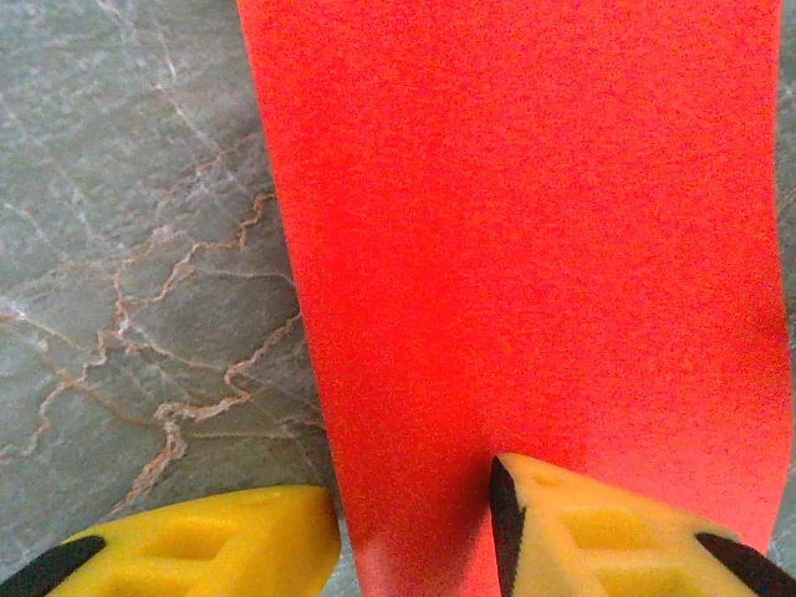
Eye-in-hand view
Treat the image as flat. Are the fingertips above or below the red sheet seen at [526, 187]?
Below

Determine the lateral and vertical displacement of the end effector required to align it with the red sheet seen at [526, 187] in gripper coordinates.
Right 2.1 cm, up 5.4 cm

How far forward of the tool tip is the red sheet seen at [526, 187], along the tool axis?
1.1 cm

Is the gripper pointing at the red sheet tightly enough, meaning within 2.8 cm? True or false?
False

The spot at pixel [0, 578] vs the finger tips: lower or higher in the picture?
Lower

